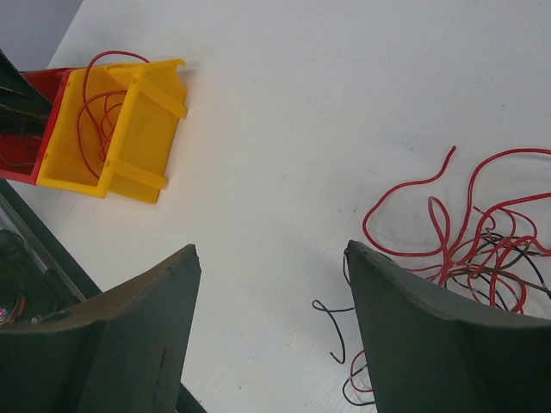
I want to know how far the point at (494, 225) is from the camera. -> ~9.6 inches.
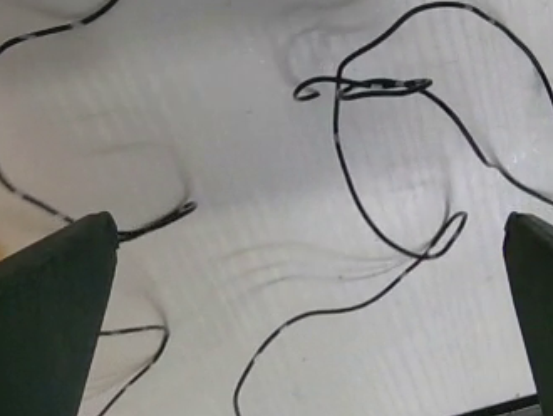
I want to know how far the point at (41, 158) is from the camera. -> ~7.7 inches.
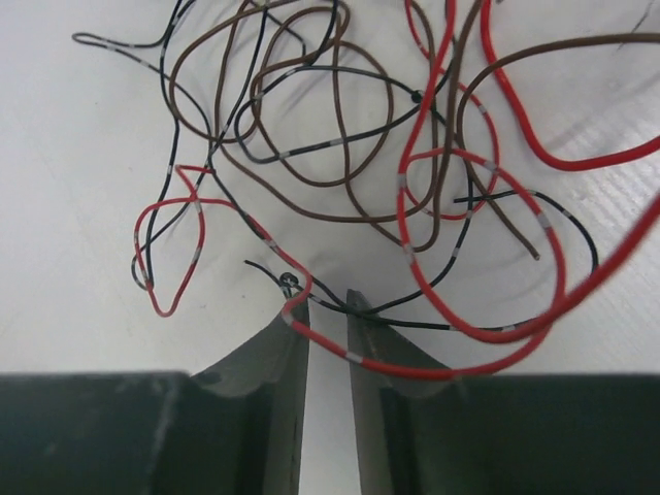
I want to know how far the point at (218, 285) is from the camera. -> ~7.1 inches.
